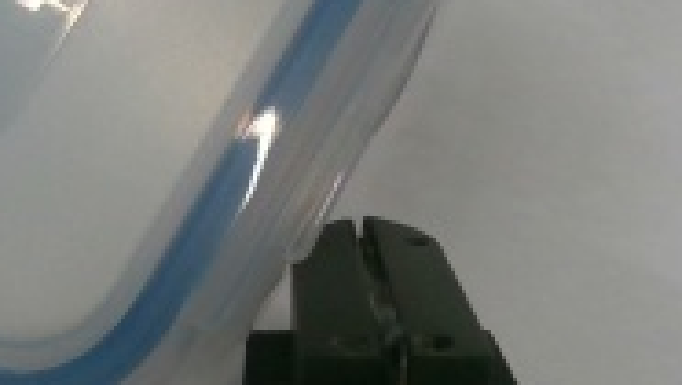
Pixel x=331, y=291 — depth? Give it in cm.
9.4 centimeters from the camera.
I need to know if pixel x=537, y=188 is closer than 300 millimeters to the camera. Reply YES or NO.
YES
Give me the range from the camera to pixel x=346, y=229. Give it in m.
0.124 meters, roughly.
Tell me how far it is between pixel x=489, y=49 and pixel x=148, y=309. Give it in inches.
The distance is about 3.3 inches.
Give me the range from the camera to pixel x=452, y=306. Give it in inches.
Approximately 3.5 inches.
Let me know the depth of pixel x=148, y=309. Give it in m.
I'd say 0.140 meters.
